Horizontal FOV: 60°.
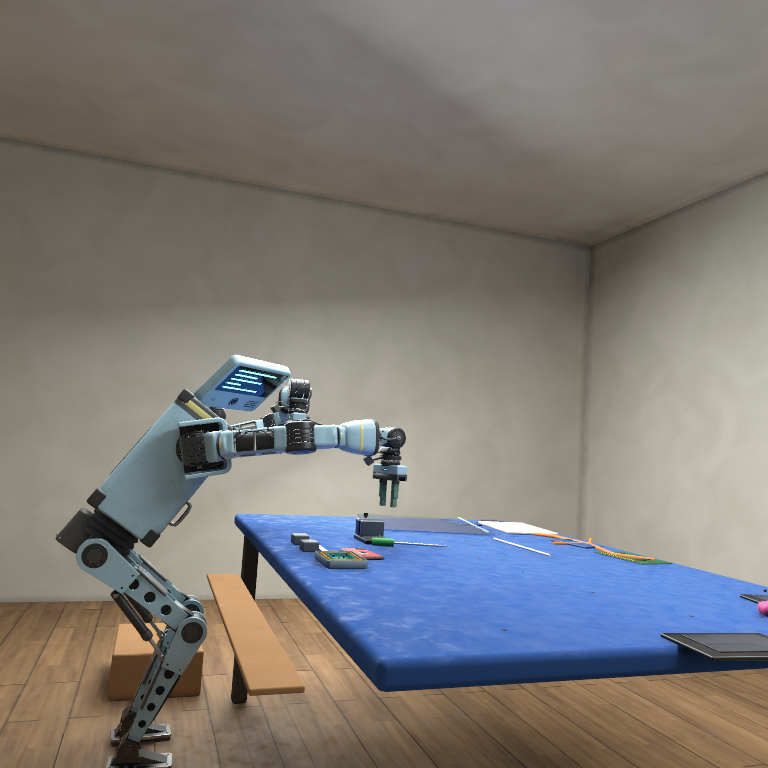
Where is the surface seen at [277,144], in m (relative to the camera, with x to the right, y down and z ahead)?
(-0.633, -1.423, 3.933)

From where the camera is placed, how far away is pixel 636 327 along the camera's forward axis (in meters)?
4.831

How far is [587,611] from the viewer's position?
1.392 meters

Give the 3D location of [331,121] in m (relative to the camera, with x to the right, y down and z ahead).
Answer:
(-0.286, -1.431, 3.610)

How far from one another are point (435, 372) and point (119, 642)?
9.430 ft

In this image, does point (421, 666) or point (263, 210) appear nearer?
point (421, 666)

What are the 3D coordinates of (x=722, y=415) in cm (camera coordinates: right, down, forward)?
(205.8, 19.2, 402.5)

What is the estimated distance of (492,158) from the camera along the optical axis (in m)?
3.937

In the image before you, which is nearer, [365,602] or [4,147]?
[365,602]

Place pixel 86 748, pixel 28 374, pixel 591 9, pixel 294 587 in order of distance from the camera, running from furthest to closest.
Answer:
pixel 28 374 > pixel 591 9 > pixel 86 748 > pixel 294 587

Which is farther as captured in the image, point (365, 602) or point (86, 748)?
point (86, 748)

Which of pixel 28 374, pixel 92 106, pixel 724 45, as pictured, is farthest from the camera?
pixel 28 374

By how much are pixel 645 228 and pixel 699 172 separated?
0.897 m

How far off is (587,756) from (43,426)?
3.441 metres

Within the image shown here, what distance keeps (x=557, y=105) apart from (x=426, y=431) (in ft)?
7.886

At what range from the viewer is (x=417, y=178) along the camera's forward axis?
4298 millimetres

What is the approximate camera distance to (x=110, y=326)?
4.207 m

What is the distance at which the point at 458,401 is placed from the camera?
496.6cm

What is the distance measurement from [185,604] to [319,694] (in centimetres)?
82.5

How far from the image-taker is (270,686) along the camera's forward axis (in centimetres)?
93.7

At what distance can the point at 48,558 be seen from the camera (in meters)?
4.004

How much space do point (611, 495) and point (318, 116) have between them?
3344 millimetres

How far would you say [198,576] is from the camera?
14.034 feet
